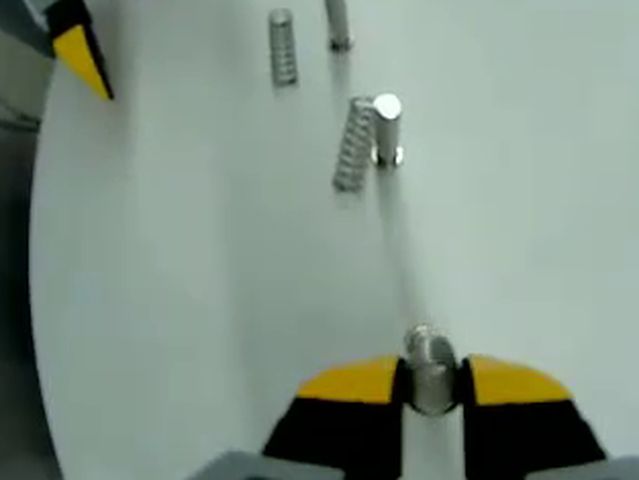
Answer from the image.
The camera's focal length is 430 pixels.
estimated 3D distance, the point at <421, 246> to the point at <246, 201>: 9.7 centimeters.
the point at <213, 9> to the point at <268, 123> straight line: 10.7 centimeters.
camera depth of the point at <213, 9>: 26.7 centimeters.
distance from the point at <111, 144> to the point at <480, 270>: 23.9 centimeters.
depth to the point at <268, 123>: 24.2 centimeters.
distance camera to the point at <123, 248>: 24.2 centimeters.
